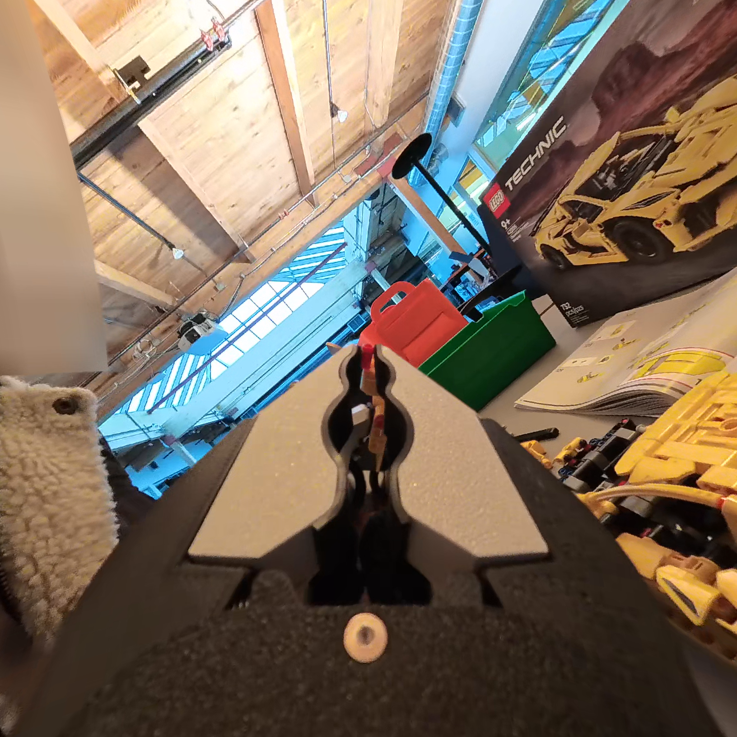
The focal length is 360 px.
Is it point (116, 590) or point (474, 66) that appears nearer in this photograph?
point (116, 590)

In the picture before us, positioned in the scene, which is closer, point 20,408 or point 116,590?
point 116,590

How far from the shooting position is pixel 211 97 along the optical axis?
320.5 centimetres

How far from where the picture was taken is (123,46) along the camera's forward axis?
245.7 cm

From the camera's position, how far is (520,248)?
578 millimetres

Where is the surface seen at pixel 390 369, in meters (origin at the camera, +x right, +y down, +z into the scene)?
(0.007, 0.001, 0.118)

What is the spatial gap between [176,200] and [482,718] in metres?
4.623

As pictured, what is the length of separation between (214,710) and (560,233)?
58.7 cm

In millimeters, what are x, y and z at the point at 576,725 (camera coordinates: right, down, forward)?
(24, 41, 40)

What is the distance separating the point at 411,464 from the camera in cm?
8.1

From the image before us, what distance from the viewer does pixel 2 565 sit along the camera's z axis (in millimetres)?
182

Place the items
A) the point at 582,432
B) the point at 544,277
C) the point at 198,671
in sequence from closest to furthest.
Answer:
the point at 198,671
the point at 582,432
the point at 544,277

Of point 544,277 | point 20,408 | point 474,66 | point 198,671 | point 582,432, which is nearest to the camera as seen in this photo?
point 198,671

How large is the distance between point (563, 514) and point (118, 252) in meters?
4.693

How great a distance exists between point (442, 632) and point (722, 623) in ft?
0.406

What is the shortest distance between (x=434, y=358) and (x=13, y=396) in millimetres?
660

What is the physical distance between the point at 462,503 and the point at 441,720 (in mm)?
36

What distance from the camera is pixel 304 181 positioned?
5.003m

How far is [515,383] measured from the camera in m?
0.579

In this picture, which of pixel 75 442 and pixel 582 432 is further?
pixel 582 432

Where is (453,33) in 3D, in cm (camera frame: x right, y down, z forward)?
(81.3, -314.7, 359.4)

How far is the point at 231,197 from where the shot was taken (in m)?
4.387

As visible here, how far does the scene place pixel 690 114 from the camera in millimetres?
332
